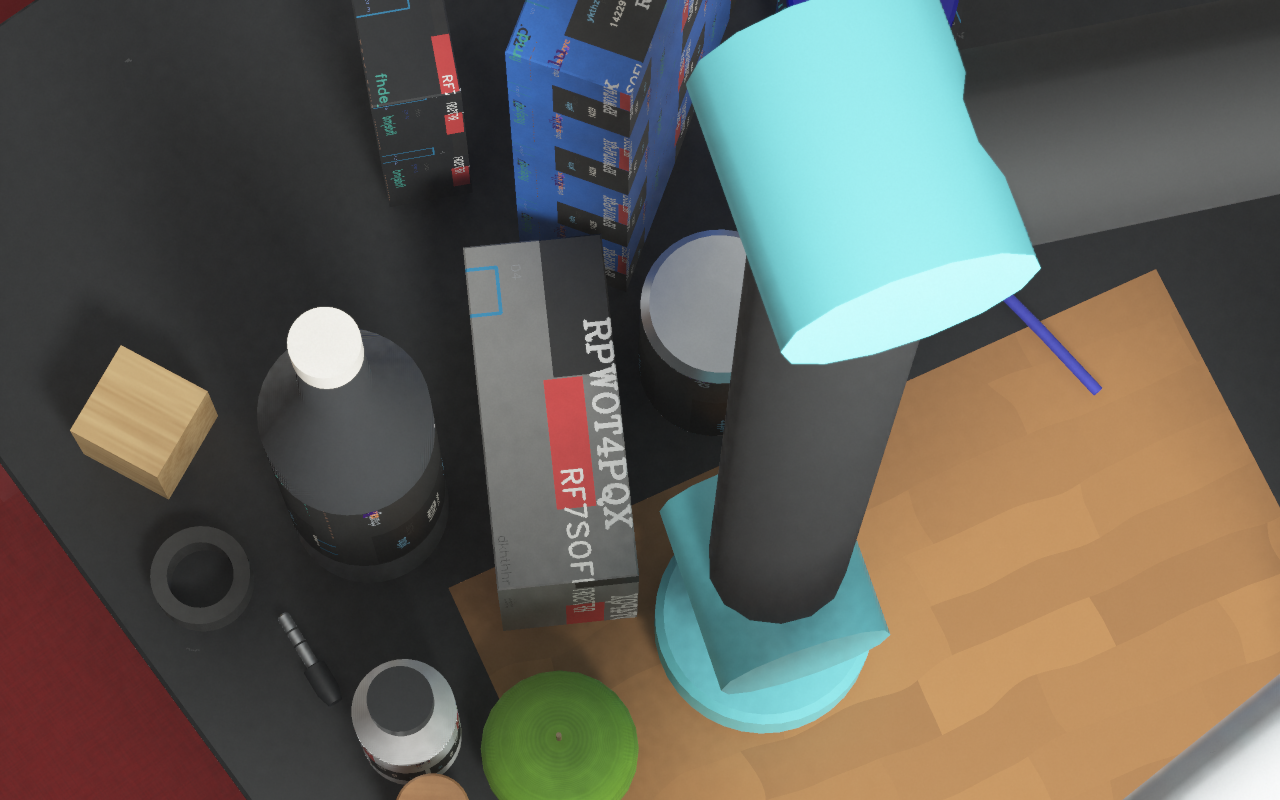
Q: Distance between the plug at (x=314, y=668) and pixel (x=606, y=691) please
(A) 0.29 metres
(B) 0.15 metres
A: (B) 0.15 metres
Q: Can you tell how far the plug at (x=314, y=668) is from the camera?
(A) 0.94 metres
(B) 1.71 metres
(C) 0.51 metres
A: (B) 1.71 metres
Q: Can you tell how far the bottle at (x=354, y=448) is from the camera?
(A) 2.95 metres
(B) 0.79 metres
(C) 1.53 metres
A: (C) 1.53 metres
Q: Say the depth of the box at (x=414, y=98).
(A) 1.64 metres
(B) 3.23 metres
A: (A) 1.64 metres
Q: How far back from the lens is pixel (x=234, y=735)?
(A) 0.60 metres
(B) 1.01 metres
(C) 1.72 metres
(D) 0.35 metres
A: (C) 1.72 metres
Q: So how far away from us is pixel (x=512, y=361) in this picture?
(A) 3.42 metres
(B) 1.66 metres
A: (B) 1.66 metres
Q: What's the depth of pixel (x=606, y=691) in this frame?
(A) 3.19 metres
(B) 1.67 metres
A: (B) 1.67 metres
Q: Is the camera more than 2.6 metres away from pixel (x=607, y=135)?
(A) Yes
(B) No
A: (B) No
